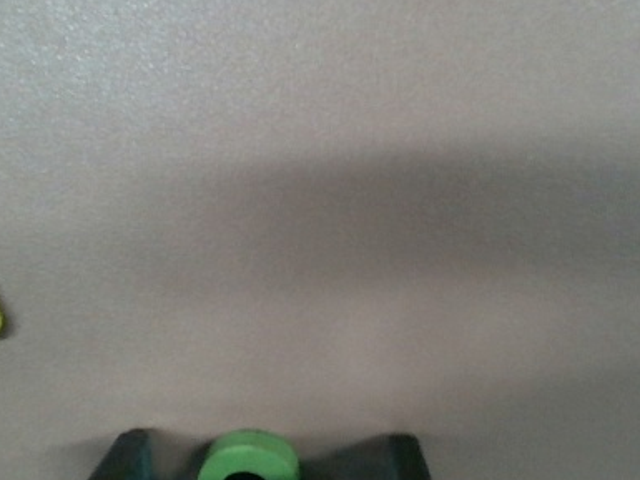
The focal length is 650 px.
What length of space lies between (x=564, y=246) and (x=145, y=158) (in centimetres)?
9.5

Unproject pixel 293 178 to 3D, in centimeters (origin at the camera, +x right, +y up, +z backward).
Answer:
(-0.6, 1.3, -14.1)

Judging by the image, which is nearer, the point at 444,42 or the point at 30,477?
the point at 444,42

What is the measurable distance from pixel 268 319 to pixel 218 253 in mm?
19

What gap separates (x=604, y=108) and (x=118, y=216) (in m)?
0.108

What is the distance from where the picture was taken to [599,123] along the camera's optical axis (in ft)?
0.452

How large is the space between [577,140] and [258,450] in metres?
0.098

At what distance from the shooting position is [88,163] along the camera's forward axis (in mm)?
141

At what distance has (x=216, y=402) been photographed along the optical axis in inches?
5.96

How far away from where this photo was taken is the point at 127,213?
0.470 feet

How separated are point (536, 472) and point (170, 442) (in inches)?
3.44

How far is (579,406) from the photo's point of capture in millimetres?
150

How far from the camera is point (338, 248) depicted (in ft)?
0.472

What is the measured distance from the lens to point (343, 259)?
0.144 metres

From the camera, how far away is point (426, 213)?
0.466ft

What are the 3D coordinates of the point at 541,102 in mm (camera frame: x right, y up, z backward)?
(47, 29, -137)

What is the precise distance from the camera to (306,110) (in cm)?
13.9

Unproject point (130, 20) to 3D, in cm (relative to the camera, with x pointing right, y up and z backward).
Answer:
(-4.0, 4.7, -13.6)

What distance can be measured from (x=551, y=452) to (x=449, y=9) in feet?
0.341
